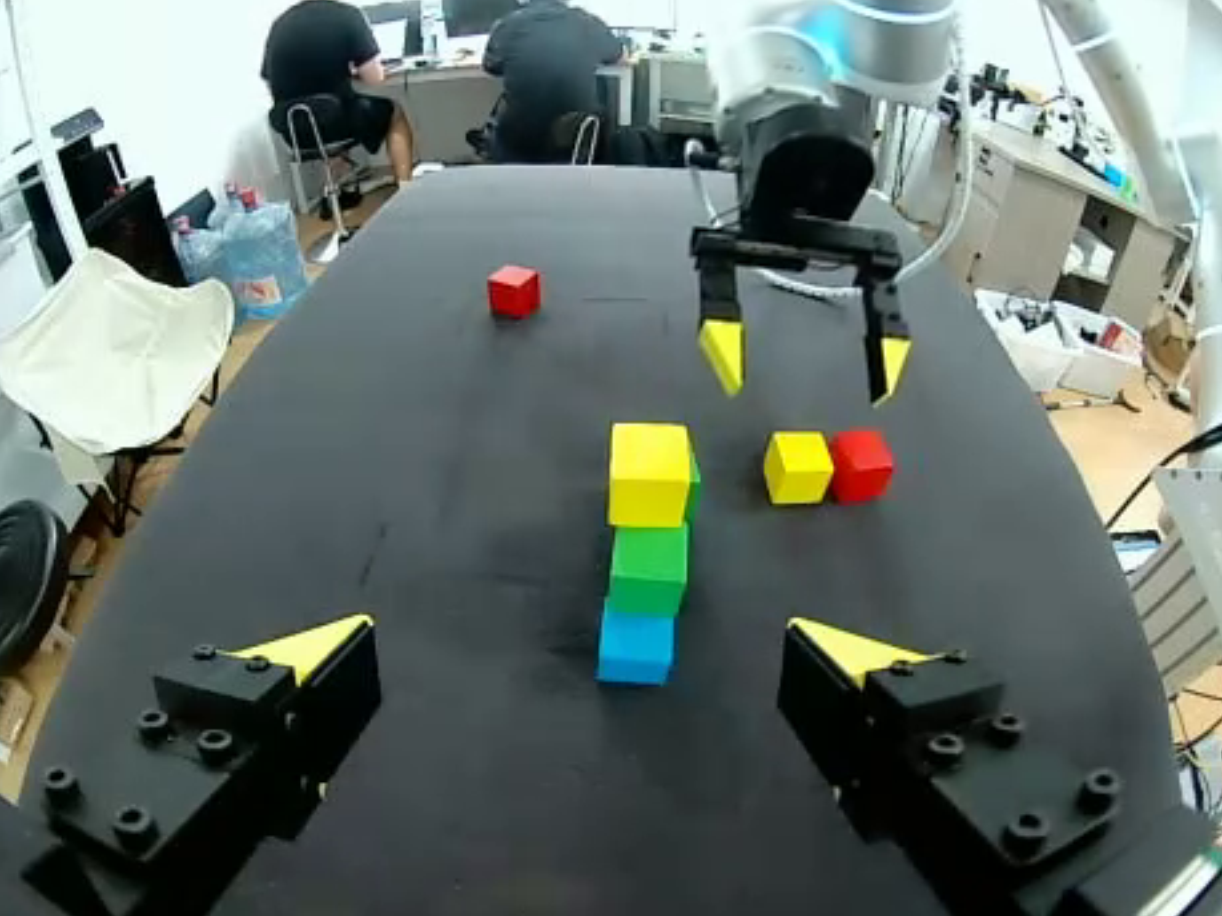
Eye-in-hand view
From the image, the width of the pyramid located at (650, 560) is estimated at 3.1 cm.
